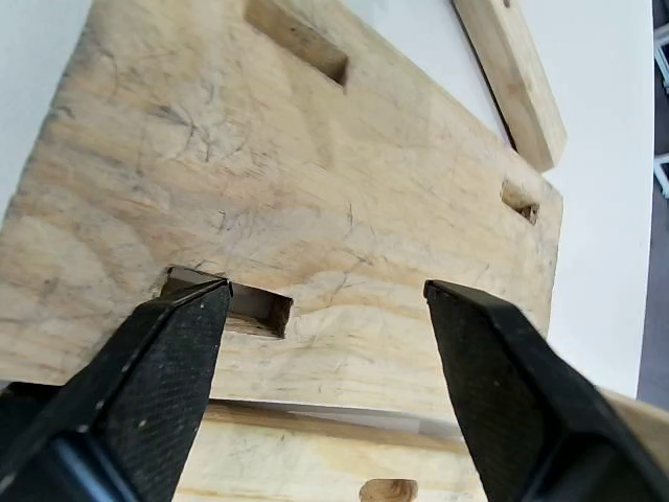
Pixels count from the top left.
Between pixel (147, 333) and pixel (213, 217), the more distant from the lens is pixel (213, 217).
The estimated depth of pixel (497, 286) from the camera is 15.8 centimeters.
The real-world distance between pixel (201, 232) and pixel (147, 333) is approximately 3.7 centimeters.
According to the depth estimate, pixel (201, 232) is 9.1 centimeters from the camera.
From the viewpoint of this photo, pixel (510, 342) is 6.1 centimeters away.
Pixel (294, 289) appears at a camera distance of 10.4 centimeters.
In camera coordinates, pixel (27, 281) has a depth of 7.3 centimeters.
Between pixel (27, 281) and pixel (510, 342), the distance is 10.5 centimeters.
